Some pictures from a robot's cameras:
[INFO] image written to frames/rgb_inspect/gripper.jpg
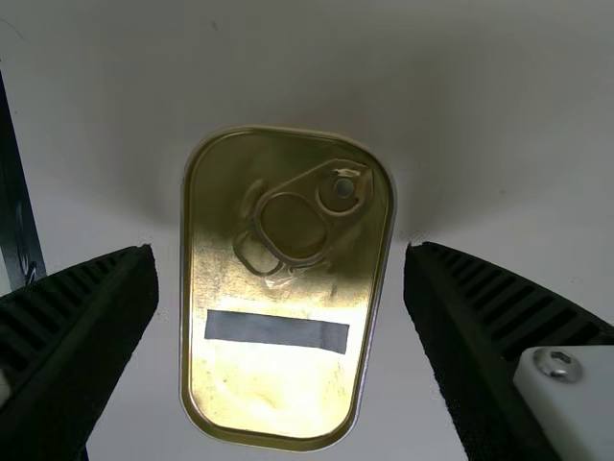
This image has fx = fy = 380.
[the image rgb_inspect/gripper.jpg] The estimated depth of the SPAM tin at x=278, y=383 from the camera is 11.8 centimeters.
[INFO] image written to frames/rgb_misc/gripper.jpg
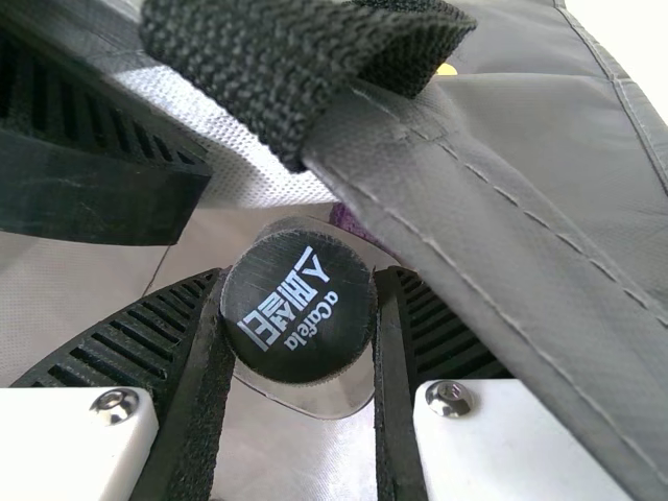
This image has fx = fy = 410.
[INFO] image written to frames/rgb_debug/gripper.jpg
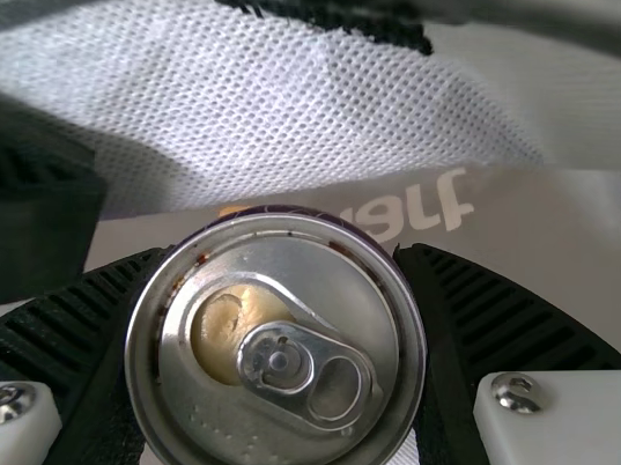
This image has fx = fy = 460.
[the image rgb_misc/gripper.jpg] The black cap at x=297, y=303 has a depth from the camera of 9.6 centimeters.
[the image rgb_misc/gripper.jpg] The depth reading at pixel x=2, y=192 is 6.8 centimeters.
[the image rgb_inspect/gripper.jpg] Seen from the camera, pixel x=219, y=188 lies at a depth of 10.2 centimeters.
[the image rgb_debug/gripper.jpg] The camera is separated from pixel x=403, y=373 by 8.6 centimeters.
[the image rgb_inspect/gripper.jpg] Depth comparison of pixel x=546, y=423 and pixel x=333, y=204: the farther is pixel x=333, y=204.
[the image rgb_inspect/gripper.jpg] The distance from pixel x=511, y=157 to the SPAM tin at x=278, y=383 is 11.5 centimeters.
